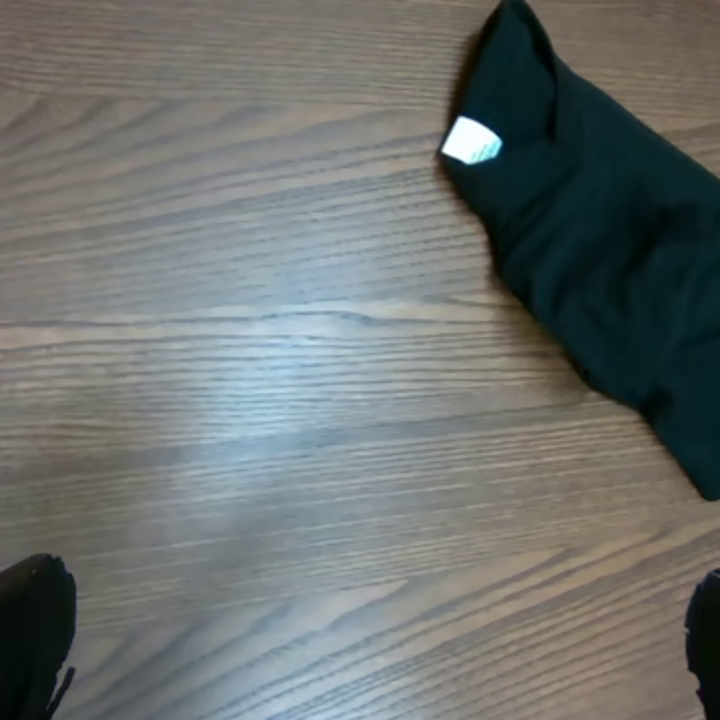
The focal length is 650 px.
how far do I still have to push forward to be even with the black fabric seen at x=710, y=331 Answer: 34.8 centimetres
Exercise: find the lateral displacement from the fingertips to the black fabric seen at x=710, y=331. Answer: 22.8 centimetres right
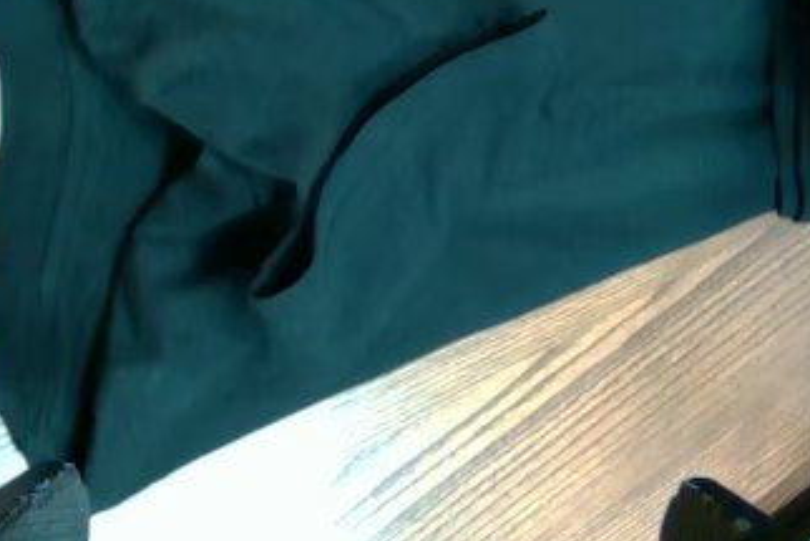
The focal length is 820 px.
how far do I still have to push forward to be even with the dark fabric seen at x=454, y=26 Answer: 23.0 centimetres
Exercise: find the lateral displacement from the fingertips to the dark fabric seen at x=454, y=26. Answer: 2.7 centimetres right
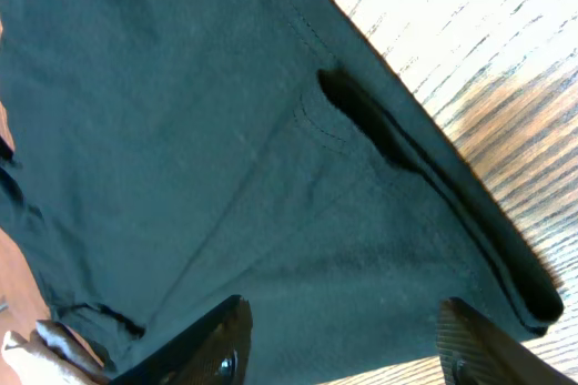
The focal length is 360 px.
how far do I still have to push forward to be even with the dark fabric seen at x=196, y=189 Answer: 12.3 centimetres
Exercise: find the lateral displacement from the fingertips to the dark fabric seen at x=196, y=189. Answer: 8.9 centimetres left
